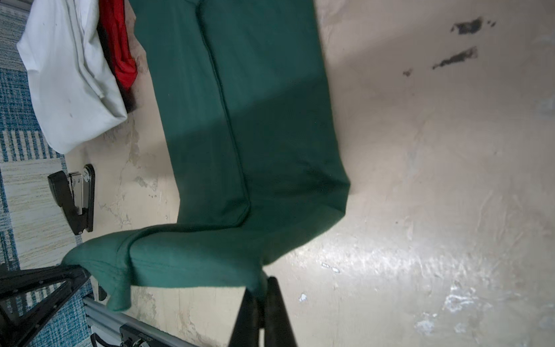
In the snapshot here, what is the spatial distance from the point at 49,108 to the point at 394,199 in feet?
1.651

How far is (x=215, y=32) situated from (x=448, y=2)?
20.2 cm

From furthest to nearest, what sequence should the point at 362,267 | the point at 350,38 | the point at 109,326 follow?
the point at 109,326 > the point at 362,267 > the point at 350,38

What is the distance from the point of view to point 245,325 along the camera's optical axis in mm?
69

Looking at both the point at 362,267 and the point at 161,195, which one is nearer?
the point at 362,267

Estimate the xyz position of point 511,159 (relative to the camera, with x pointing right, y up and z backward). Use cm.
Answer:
(15.0, 0.9, -15.6)

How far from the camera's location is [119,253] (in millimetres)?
127

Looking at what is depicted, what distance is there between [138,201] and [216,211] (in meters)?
0.197

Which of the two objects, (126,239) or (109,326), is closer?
(126,239)

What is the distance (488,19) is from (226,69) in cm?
20.9

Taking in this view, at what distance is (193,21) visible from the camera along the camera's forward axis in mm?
242

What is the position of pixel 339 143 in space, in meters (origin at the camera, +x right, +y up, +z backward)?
(0.054, 0.025, -0.204)

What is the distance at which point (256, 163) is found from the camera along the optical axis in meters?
0.241

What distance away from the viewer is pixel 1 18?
0.484 meters

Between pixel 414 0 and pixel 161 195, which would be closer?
pixel 414 0

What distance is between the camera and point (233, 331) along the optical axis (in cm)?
6.8

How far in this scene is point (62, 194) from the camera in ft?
1.354

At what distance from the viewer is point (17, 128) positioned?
1.621 feet

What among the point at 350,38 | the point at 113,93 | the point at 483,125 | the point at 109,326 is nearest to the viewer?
the point at 483,125

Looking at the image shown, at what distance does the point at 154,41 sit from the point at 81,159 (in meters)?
0.363

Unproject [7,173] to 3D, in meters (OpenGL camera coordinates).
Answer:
(-0.632, 0.000, -0.474)

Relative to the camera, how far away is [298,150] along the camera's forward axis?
8.49 inches

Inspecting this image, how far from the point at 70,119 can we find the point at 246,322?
0.414 meters
